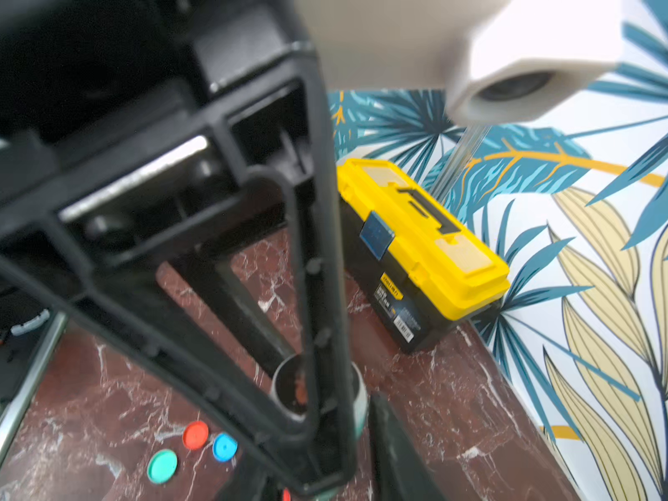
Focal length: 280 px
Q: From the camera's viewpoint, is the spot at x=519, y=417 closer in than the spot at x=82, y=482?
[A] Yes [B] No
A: [B] No
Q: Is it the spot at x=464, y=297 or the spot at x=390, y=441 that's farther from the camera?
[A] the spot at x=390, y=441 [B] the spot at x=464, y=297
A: [B] the spot at x=464, y=297
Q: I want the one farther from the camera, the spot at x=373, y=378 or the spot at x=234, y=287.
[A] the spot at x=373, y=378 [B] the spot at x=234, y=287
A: [A] the spot at x=373, y=378
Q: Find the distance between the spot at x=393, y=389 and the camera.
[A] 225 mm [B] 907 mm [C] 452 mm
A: [C] 452 mm
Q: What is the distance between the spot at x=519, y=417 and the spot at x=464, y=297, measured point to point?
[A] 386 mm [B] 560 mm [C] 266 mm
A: [C] 266 mm
